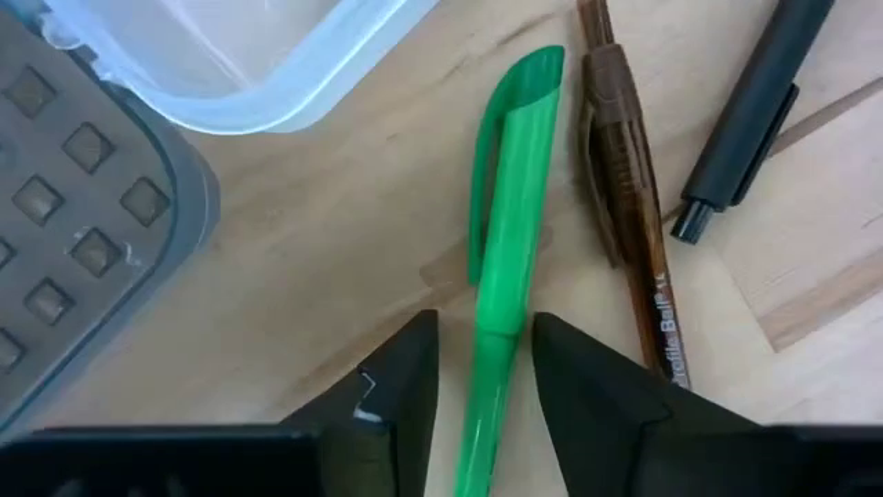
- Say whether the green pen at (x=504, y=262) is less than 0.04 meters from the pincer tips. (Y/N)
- Y.
